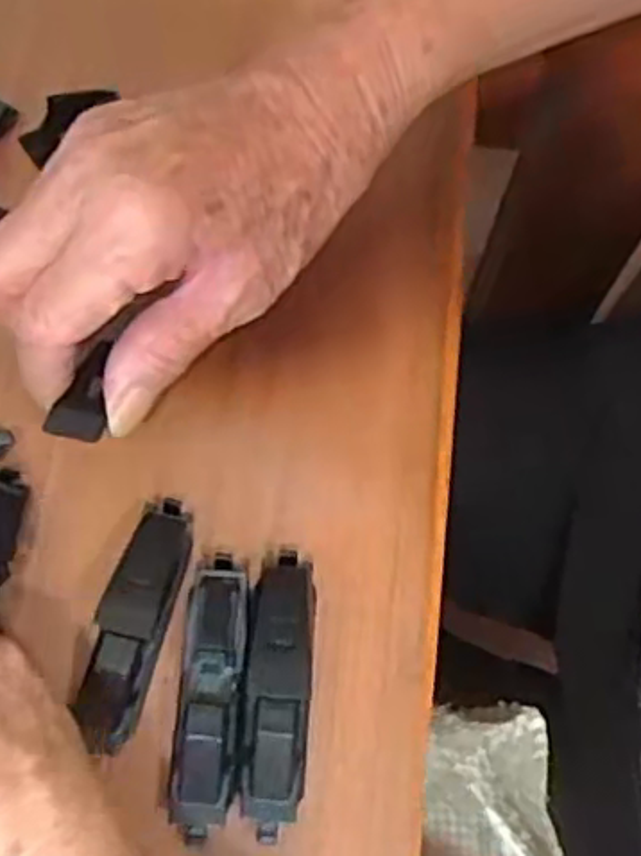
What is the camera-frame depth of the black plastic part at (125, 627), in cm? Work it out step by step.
Opposite edges: (172, 499), (90, 752)
Physical span across the view ≈ 8.0 cm
Span in the image = √((172 − 90)² + (752 − 499)²) = 266 px
Focal length ≈ 1010 px
Depth = focal length × physical span / span in the image = 1010 × 8.0 / 266 = 30.4 cm
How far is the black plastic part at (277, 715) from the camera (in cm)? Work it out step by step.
Opposite edges: (286, 551), (268, 843)
Physical span across the view ≈ 8.6 cm
Span in the image = √((286 − 268)² + (843 − 551)²) = 293 px
Depth = focal length × physical span / span in the image = 1010 × 8.6 / 293 = 29.6 cm
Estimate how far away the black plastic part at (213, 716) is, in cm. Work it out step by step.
Opposite edges: (225, 556), (196, 842)
Physical span across the view ≈ 8.5 cm
Span in the image = √((225 − 196)² + (842 − 556)²) = 287 px
Depth = focal length × physical span / span in the image = 1010 × 8.5 / 287 = 29.9 cm
